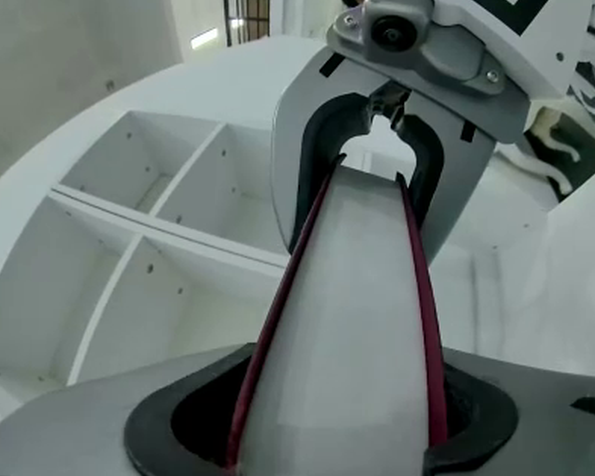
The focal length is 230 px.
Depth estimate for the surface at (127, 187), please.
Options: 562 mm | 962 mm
562 mm
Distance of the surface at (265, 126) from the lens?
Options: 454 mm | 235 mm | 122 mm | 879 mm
454 mm
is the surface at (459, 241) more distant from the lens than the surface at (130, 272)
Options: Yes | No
Yes
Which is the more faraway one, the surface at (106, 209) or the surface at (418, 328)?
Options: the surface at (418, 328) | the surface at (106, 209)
the surface at (106, 209)
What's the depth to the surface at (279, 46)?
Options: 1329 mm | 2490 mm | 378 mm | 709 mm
1329 mm
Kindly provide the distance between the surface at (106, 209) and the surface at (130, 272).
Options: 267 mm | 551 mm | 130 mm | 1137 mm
130 mm
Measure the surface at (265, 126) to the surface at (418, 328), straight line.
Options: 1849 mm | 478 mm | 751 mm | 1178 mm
478 mm
